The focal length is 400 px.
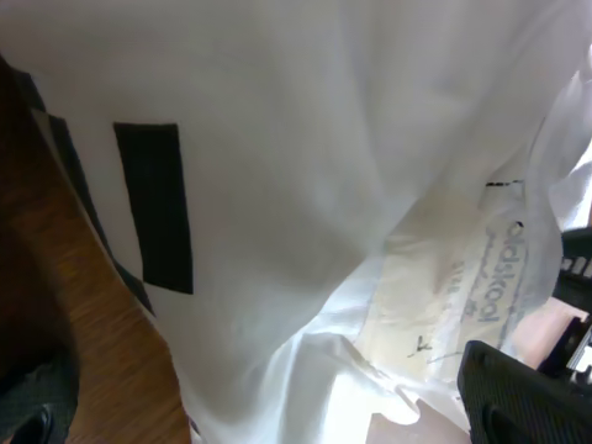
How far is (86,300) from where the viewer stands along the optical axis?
9.5 cm

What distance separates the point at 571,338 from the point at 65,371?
653mm

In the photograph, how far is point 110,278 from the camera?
9.7cm

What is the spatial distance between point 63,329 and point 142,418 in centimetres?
4.1

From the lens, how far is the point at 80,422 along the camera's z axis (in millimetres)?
102

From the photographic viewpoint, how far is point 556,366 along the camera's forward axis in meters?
0.53

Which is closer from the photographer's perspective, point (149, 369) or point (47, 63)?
point (47, 63)

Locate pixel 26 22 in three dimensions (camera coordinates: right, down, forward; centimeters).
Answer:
(-4.9, -3.6, 6.9)

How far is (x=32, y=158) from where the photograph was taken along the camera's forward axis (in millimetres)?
79

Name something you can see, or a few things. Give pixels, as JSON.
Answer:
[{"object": "white cloth", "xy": [280, 160]}, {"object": "printed neck label", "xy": [465, 296]}]

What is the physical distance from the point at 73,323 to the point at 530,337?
0.47 meters

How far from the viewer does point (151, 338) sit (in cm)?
11.0

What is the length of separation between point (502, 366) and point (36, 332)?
0.10m

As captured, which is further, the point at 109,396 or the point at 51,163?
the point at 109,396

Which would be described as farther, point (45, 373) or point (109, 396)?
point (109, 396)

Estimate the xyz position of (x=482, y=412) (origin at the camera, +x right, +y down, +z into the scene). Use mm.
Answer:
(40, 41, 88)

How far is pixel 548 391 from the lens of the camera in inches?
2.80

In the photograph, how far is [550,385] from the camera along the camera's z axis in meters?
0.07
